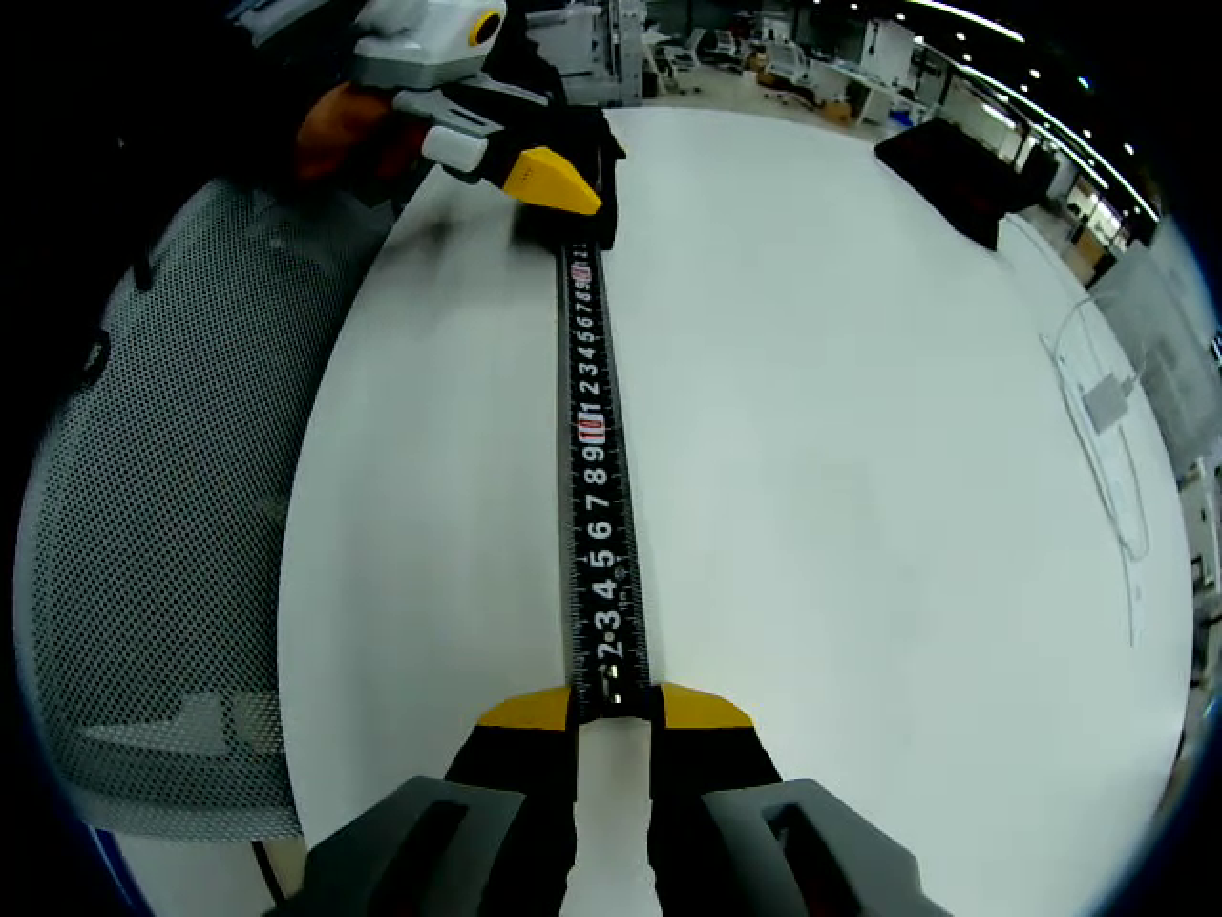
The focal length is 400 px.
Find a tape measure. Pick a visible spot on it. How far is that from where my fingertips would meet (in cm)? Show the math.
Where the fingertips would meet: pixel (627, 670), depth ≈ 12.5 cm
Tape measure: pixel (608, 650), depth ≈ 11.1 cm
Ahead = object depth - fingertip depth = 11.1 - 12.5 = -1.4 cm
Right of the fingertips ≈ -0.6 cm
Down from the fingertips ≈ -1.4 cm
Total distance = sqrt(ahead^2 + right^2 + down^2) = sqrt((-1.4)^2 + (-0.6)^2 + (-1.4)^2) = 2.1 cm
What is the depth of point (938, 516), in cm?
13.9
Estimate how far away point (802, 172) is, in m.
0.25
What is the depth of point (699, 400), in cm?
16.3
